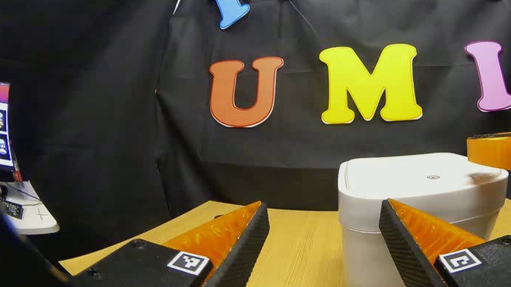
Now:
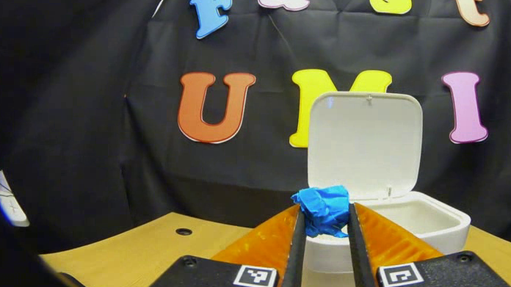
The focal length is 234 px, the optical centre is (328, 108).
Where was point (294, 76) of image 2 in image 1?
[321, 55]
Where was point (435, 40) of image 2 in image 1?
[455, 13]
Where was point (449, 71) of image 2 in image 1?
[471, 41]
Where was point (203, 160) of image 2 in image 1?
[238, 145]
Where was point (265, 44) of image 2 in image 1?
[289, 28]
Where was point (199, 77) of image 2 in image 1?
[227, 65]
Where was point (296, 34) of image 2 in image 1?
[319, 16]
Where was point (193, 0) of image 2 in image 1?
out of view
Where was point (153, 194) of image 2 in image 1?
[189, 185]
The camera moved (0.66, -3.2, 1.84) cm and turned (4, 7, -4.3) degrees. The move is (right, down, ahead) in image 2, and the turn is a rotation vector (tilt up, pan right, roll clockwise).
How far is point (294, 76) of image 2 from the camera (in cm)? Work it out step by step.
Match in image 1: (321, 55)
Lens distortion: too large to triangulate
Depth by eye: about 77.2 cm
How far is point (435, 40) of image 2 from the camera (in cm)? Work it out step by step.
Match in image 1: (455, 13)
Lens distortion: too large to triangulate
Depth by eye: about 80.8 cm
